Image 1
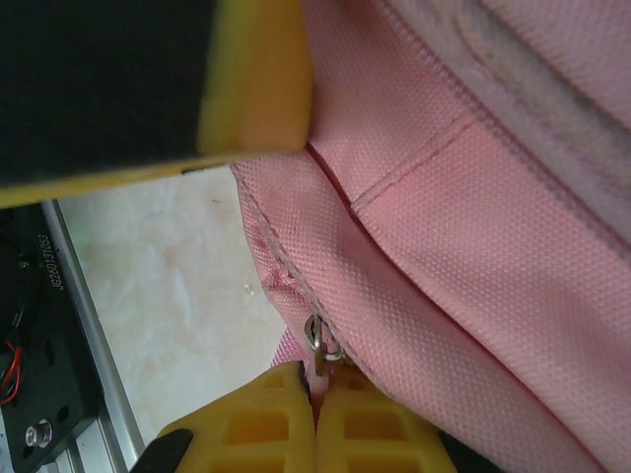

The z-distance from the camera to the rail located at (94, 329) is 0.210 m.
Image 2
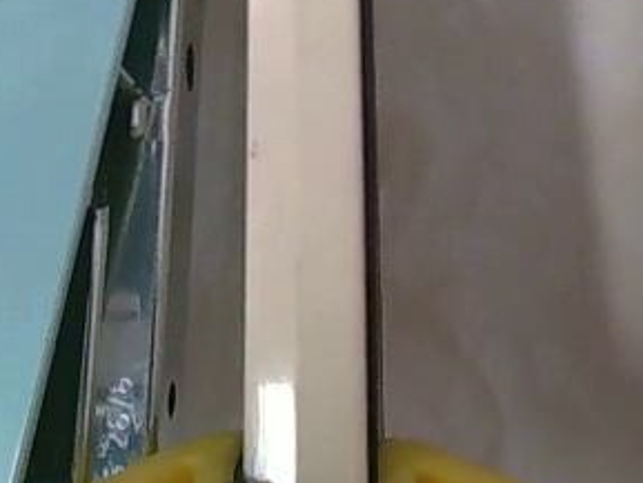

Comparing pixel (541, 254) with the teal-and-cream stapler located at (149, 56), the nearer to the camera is the teal-and-cream stapler located at (149, 56).
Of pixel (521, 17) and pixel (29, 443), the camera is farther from pixel (521, 17).
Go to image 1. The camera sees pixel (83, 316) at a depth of 0.216 m.
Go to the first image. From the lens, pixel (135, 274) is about 0.200 m away.
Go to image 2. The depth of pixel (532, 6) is 0.143 m.
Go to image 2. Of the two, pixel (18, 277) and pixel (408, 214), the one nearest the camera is pixel (18, 277).
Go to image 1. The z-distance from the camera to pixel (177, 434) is 0.062 m.
